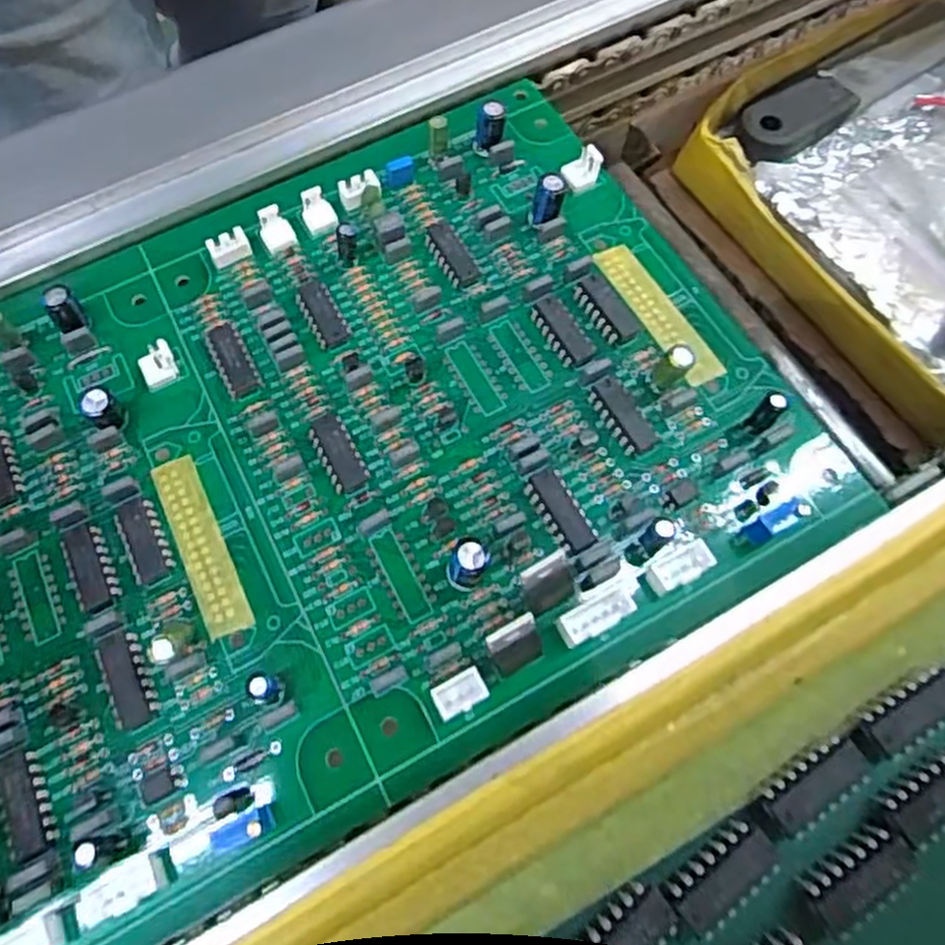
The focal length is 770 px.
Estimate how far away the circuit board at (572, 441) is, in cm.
18.4
